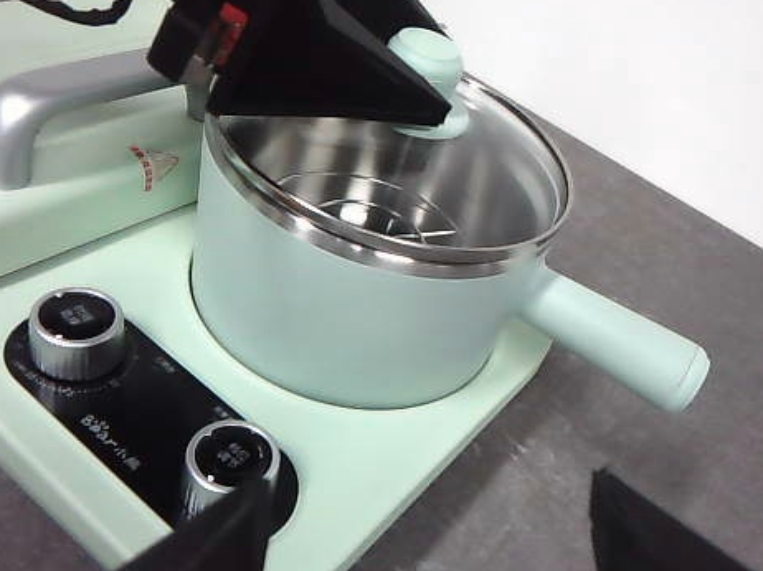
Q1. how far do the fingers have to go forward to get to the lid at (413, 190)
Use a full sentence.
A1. To be level with the lid at (413, 190), the gripper must still advance 27.1 centimetres.

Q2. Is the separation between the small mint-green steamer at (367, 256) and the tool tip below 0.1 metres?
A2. no

